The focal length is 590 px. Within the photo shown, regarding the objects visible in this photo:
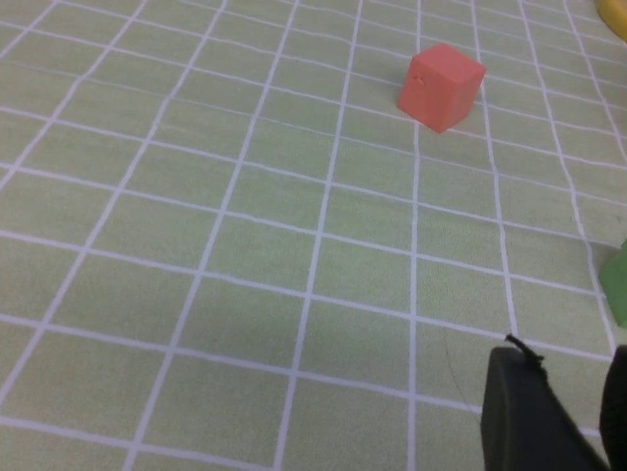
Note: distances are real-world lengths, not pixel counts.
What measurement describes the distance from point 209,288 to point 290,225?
56 mm

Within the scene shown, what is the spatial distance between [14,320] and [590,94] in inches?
16.46

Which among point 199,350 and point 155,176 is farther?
point 155,176

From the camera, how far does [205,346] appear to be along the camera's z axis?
0.241m

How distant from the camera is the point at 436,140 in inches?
14.50

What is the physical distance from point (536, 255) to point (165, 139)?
0.209 metres

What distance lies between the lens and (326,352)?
0.250m

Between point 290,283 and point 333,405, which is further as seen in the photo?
point 290,283

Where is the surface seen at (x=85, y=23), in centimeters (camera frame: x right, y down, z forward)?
(-14.2, -13.3, 38.1)

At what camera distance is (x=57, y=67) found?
345 millimetres

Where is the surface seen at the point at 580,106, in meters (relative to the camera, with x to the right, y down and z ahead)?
(0.199, -0.096, 0.434)

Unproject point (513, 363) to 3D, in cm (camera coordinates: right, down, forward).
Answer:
(3.6, 2.3, 10.4)

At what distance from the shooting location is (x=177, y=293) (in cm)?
25.7

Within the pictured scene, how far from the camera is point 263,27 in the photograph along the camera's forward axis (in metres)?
0.422

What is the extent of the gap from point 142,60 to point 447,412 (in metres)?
0.270

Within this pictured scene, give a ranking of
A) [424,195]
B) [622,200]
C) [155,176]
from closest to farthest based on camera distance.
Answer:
1. [155,176]
2. [424,195]
3. [622,200]

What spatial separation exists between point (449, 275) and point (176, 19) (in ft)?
0.841

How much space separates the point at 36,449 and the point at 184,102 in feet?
0.677

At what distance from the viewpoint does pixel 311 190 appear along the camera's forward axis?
0.315m

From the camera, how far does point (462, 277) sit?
29.4 centimetres

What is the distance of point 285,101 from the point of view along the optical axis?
1.200 ft

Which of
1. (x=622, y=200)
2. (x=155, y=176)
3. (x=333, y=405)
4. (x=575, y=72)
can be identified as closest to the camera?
(x=333, y=405)

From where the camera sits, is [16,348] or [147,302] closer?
[16,348]
